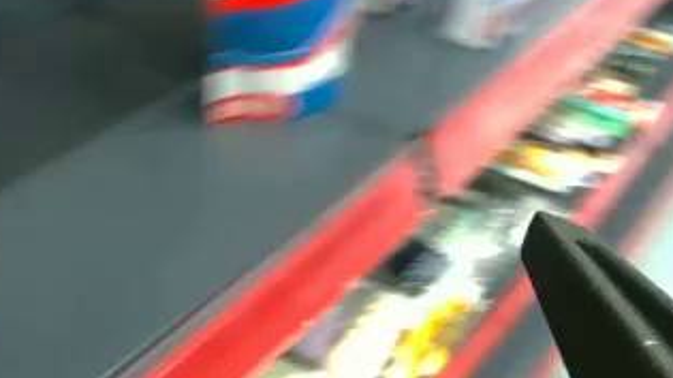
1. Work out which of the surface at [637, 105] and the surface at [135, 221] is closer to the camera. Answer in a sentence.
Comparing the surface at [637, 105] and the surface at [135, 221], the smaller distance from the camera belongs to the surface at [135, 221].
2. Find the distance between the surface at [317, 223] and the surface at [255, 182]. Report lengths in inches. Answer in a sentence.
Measured in 3D, the distance from the surface at [317, 223] to the surface at [255, 182] is 1.8 inches.
3. Camera distance of the surface at [370, 137] (inches)? Answer in a sentence.
Relative to the camera, the surface at [370, 137] sits at a depth of 16.6 inches.
4. Say how far the surface at [71, 374] is from the surface at [135, 221]. Report lengths in inches. Answer in a sentence.
The 3D distance between the surface at [71, 374] and the surface at [135, 221] comes to 4.0 inches.
5. From the camera's point of view, which is nearer: the surface at [135, 223] or the surface at [71, 374]? Answer in a sentence.
Of the surface at [135, 223] and the surface at [71, 374], nearest the camera position is the surface at [71, 374].
6. Taking 30 inches as the threshold, is the surface at [317, 223] beyond it from the camera?
no
7. What is the distance between the camera and the surface at [255, 182] (inches)? Answer in a sentence.
In camera coordinates, the surface at [255, 182] has a depth of 15.1 inches.
